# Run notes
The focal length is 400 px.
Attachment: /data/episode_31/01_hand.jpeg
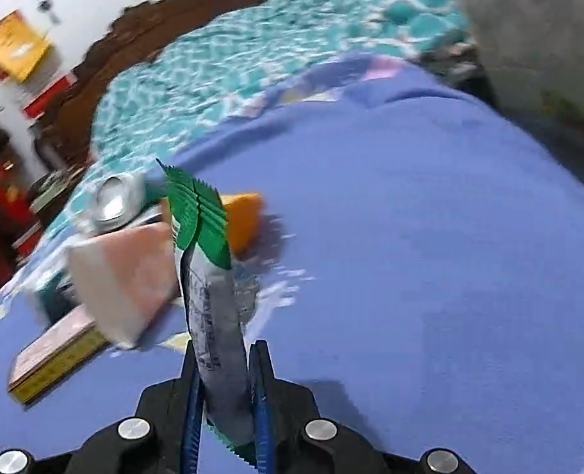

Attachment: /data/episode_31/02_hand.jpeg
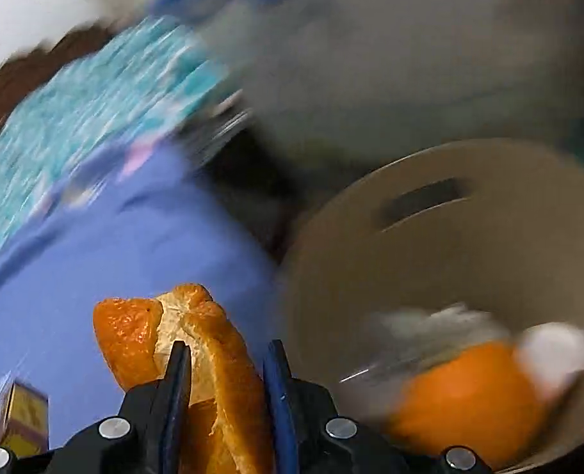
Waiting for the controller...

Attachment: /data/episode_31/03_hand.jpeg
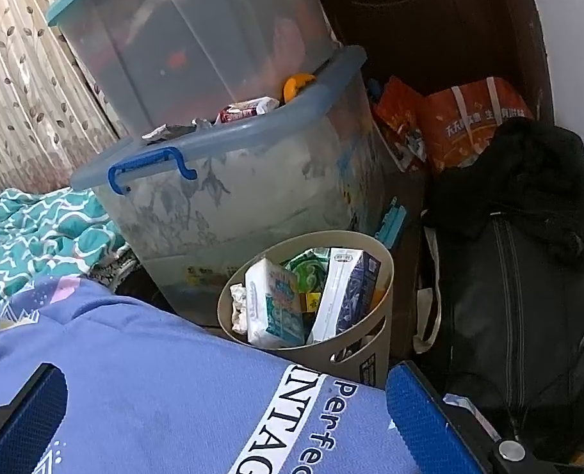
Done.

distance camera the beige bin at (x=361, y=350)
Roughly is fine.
40cm
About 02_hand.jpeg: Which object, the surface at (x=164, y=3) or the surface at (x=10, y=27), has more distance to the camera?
the surface at (x=10, y=27)
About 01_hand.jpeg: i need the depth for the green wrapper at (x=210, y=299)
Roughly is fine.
9cm
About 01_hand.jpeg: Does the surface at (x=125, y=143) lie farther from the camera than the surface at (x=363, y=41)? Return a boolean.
true
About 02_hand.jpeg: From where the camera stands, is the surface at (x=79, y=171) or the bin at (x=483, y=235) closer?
the bin at (x=483, y=235)
